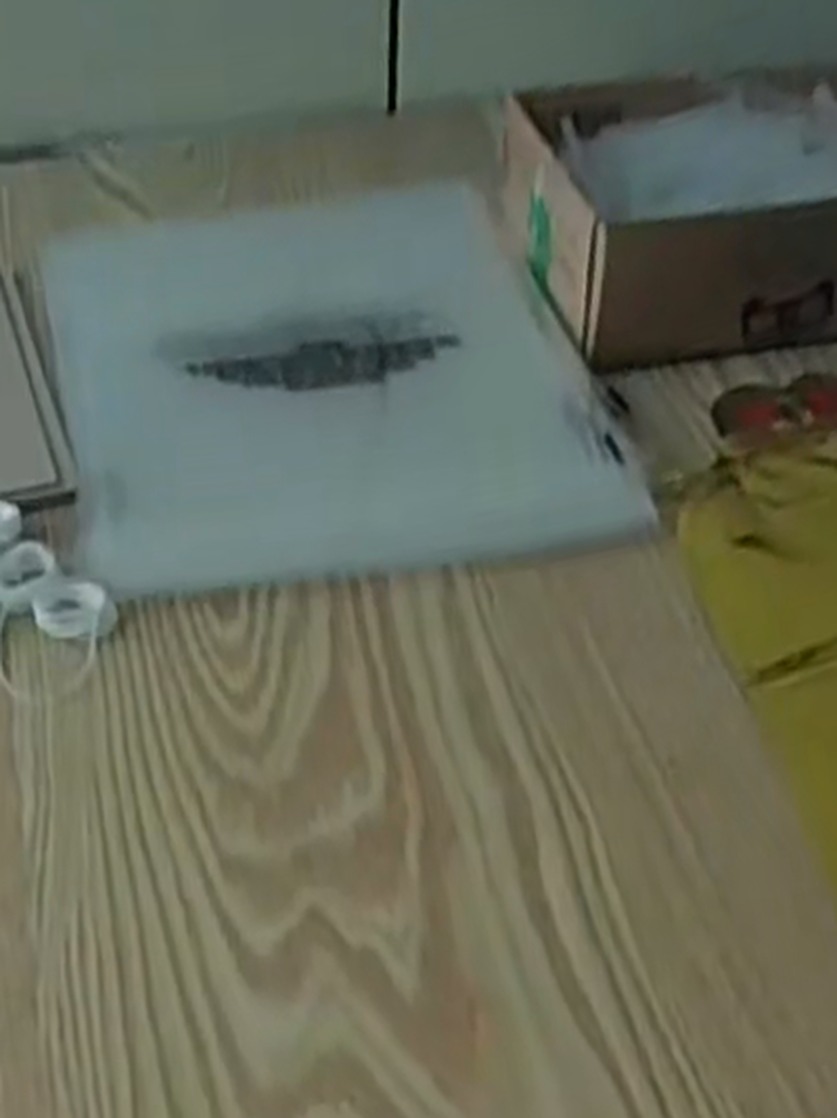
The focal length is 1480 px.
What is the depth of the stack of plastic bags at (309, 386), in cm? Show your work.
Opposite edges: (74, 557), (645, 479)
True size ≈ 23.8 cm
Size in the image = sqrt((645 - 74)^2 + (557 - 479)^2) = 576 px
Depth = focal length * true size / size in the image = 1480 * 23.8 / 576 = 61.2 cm
